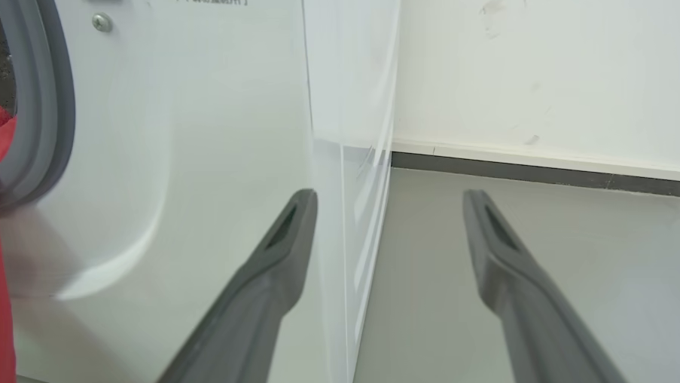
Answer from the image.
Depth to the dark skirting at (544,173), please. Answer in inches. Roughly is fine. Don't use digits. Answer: thirty-one inches
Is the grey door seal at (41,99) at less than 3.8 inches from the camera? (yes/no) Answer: no
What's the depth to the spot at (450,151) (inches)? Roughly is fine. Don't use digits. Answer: thirty-two inches
